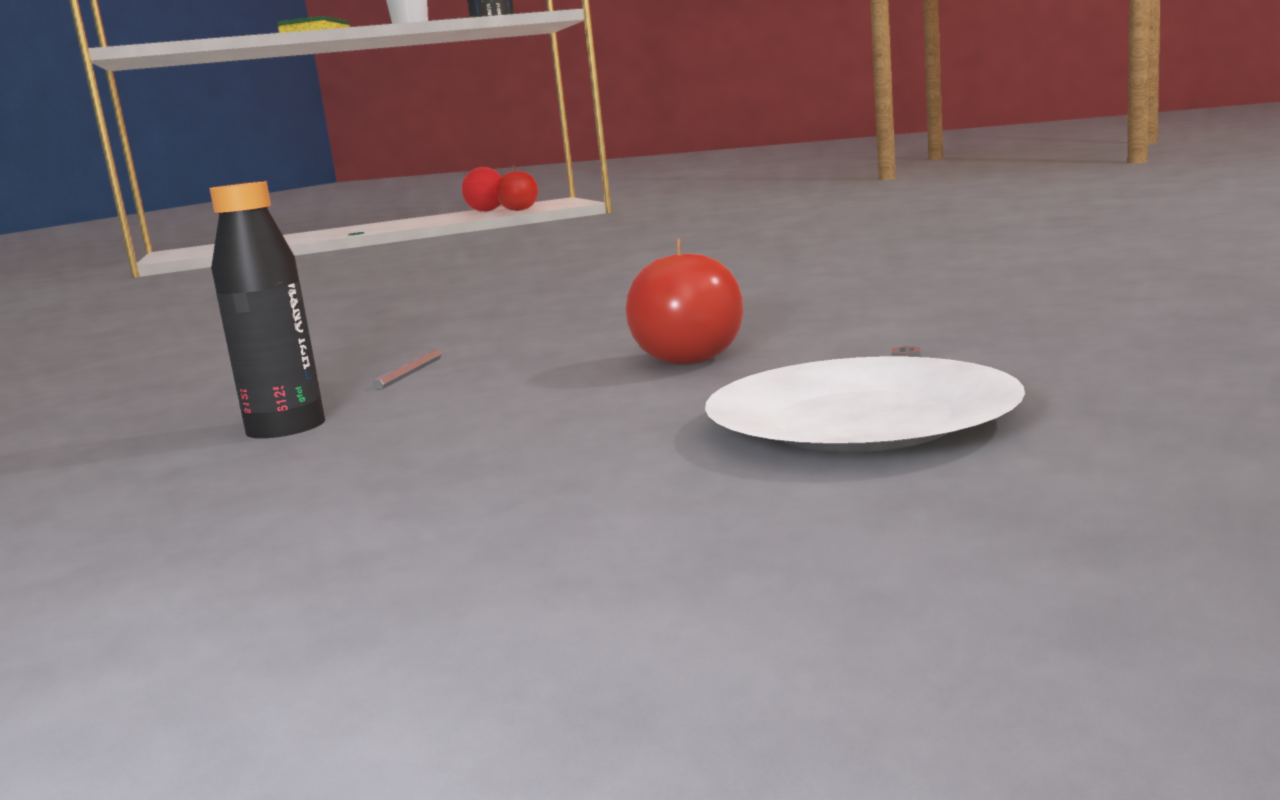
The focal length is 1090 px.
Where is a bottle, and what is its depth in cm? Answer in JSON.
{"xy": [263, 316], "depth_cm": 59.8}
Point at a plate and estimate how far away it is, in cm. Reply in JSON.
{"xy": [864, 402], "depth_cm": 54.5}
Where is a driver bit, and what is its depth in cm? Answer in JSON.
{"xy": [406, 369], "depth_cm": 73.0}
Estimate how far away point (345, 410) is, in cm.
65.9
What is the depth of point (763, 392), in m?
0.56
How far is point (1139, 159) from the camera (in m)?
1.63
